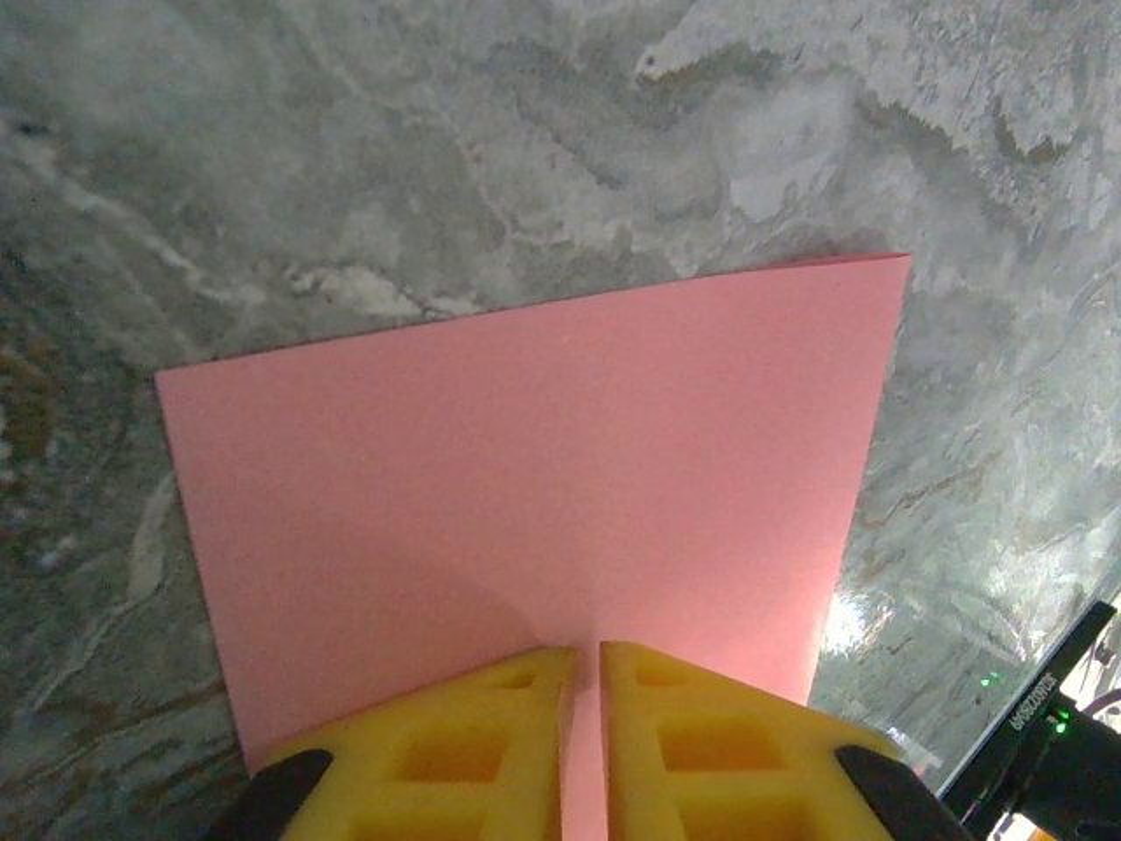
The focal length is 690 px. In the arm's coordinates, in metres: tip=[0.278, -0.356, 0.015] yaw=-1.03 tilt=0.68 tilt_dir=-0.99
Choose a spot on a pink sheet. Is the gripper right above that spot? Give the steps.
Pink sheet: pixel (423, 503)
Where the gripper would land: (573, 675)
Offset right in the image ≈ -0.020 m
Offset up in the image ≈ 0.035 m
Image right, in the arm's axes = (cos(yaw), sin(yaw)) = (cos(-1.03), sin(-1.03)) = (0.515, -0.857)
Image up, in the arm's axes = (-sin(yaw), cos(yaw)) = (0.857, 0.515)
Move = offset right × image right + offset up × image up = -0.020 × (0.515, -0.857) + 0.035 × (0.857, 0.515) = (0.020, 0.035) m
Target = tip + move = (0.278, -0.356) + (0.020, 0.035) = (0.298, -0.321) m
Distance to move = √(0.020² + 0.035²) = 0.040 m
Lined up (within 0.02 m)? 0.040 ≥ 0.02, so no
